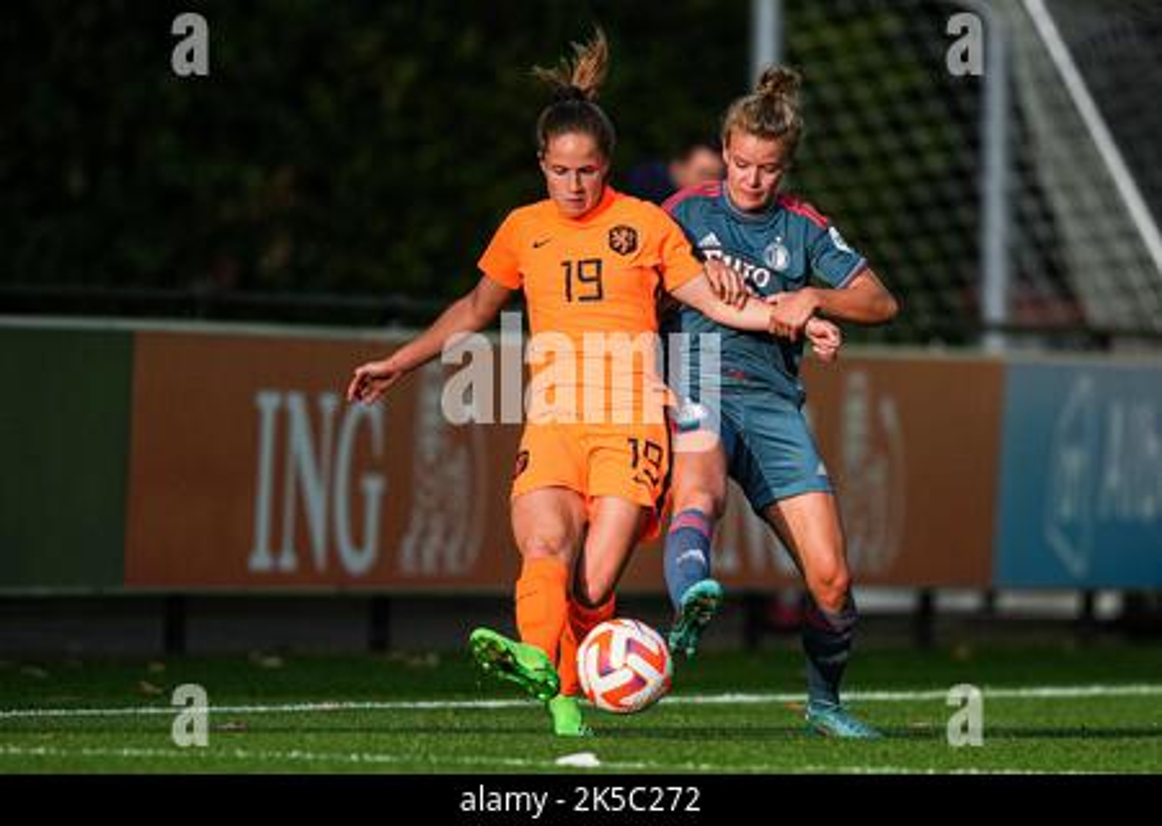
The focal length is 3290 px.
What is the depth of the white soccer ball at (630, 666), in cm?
996.1
